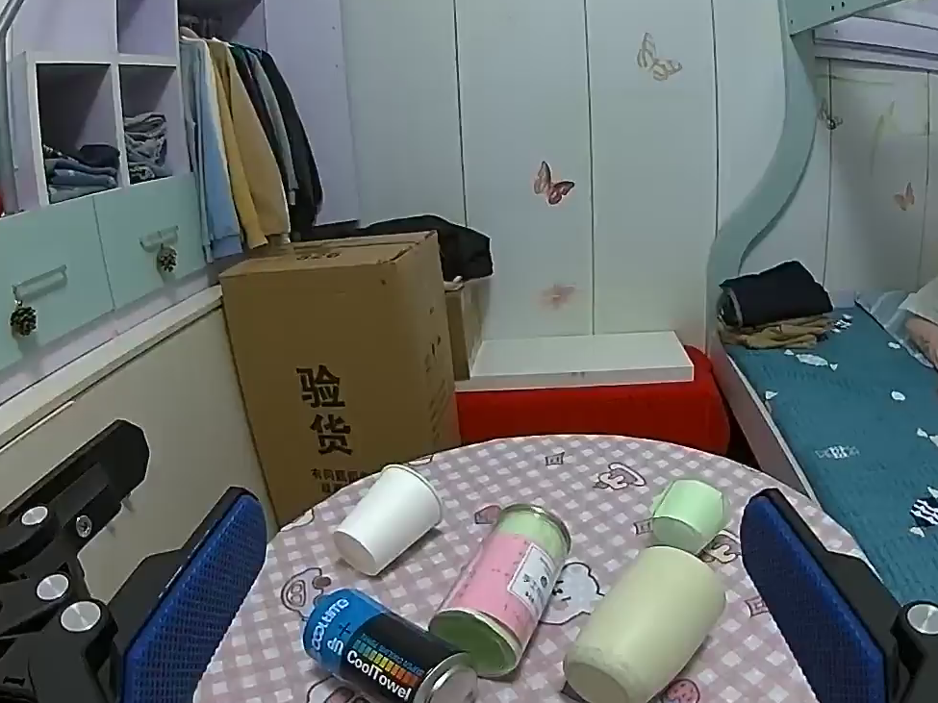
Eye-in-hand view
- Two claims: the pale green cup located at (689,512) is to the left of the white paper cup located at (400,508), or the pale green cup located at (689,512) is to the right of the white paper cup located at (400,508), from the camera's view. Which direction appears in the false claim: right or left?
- left
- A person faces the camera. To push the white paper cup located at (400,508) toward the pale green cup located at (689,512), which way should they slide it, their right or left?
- left
